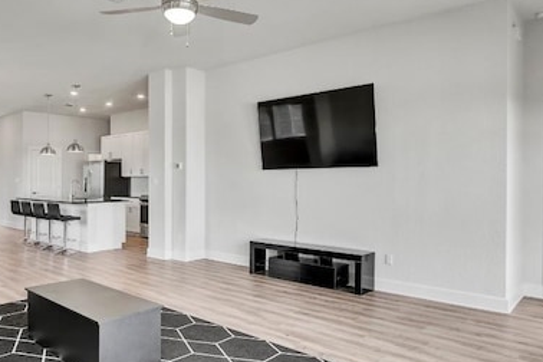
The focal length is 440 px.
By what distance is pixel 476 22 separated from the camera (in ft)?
15.7

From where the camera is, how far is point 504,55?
4.67 m

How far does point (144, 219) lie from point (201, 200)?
10.8 ft

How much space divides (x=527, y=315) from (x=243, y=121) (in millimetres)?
4210

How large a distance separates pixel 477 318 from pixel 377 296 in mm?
1030

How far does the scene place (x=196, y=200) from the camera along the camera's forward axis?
7.07 meters

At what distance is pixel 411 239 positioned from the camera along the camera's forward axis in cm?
520

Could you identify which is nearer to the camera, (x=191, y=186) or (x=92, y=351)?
(x=92, y=351)

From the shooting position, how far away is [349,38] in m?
5.62

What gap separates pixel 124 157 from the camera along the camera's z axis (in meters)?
10.5

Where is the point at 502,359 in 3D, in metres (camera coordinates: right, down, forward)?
(1.65, 1.30, 3.45)

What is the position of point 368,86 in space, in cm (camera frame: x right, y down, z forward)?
(110, -110, 537)

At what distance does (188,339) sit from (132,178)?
25.7ft

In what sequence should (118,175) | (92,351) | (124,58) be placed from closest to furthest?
(92,351) → (124,58) → (118,175)

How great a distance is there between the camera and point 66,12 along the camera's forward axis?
446 centimetres

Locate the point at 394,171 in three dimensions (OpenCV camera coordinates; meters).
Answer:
(1.39, -0.11, 5.34)

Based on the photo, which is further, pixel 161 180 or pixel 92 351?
pixel 161 180

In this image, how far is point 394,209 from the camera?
5.33m

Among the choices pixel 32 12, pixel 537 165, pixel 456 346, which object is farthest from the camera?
pixel 537 165

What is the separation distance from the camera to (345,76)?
5682 mm

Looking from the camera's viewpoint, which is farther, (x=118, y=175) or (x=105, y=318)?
(x=118, y=175)

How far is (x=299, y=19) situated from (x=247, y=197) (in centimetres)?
272

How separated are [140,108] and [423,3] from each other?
7530 mm
